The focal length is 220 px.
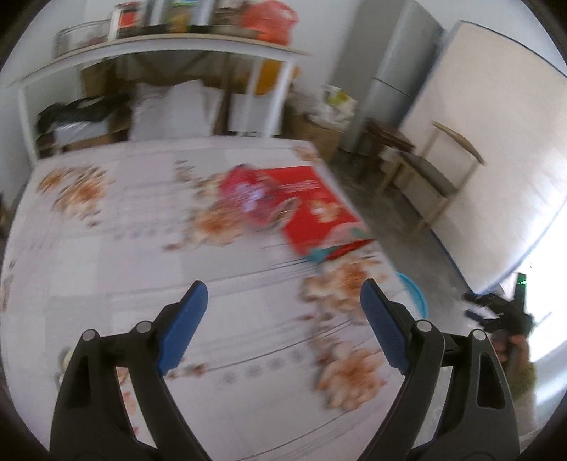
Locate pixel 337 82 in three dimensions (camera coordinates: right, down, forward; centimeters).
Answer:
(49.7, -134.3, 169.0)

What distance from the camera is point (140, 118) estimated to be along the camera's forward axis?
0.768 metres

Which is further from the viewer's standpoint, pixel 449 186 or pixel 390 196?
pixel 390 196

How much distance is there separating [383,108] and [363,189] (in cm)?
78.0

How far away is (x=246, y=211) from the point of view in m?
0.269

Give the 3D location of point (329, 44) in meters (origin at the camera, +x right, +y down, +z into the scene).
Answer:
(0.417, -1.680, 1.469)

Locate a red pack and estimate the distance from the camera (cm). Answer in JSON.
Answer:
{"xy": [315, 205], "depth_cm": 36.2}

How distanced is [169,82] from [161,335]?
158.6 cm

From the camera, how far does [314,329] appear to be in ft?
0.720

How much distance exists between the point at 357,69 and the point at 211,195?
1.846 metres

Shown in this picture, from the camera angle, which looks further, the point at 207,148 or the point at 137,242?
the point at 207,148

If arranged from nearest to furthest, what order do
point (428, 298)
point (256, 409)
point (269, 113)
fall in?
point (256, 409)
point (269, 113)
point (428, 298)

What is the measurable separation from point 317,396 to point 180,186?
34.2 cm

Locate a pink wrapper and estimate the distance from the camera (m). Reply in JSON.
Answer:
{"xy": [250, 197], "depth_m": 0.264}

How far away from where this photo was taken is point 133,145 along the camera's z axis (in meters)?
0.363

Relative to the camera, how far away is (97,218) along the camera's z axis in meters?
0.227

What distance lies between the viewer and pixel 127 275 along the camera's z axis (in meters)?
0.196

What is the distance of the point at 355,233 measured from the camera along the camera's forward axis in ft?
1.078

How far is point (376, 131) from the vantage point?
126.9cm

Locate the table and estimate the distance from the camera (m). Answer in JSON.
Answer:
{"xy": [106, 269], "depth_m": 0.189}
